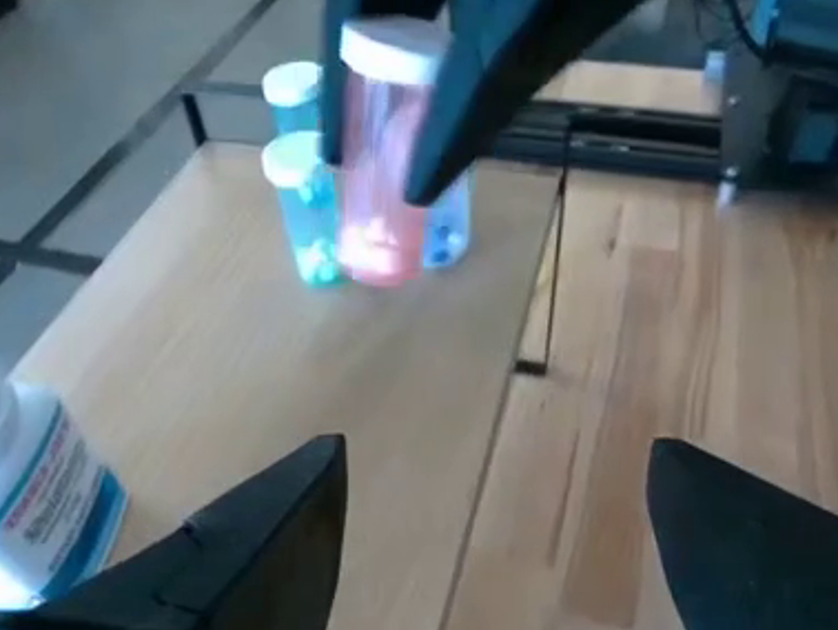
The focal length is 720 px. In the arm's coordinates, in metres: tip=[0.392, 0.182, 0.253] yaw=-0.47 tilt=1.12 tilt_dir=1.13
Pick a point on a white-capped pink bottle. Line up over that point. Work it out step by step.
White-capped pink bottle: at (382, 154)
Going straight down, the gripper lands: below the image
Error right in the image ~ -0.024 m
Error up in the image ~ 0.085 m
Image right, in the arm's axes = (cos(yaw), sin(yaw)) = (cos(-0.47), sin(-0.47)) = (0.892, -0.453)
Image up, in the arm's axes = (-sin(yaw), cos(yaw)) = (0.453, 0.892)
Move = error right * image right + error up * image up = -0.024 * (0.892, -0.453) + 0.085 * (0.453, 0.892) = (0.017, 0.087) m
New position = tip + move = (0.392, 0.182) + (0.017, 0.087) = (0.409, 0.269) m
Distance to move = sqrt(0.017**2 + 0.087**2) = 0.089 m
Lined up before the move (within 0.02 m)? 0.089 >= 0.02, so no
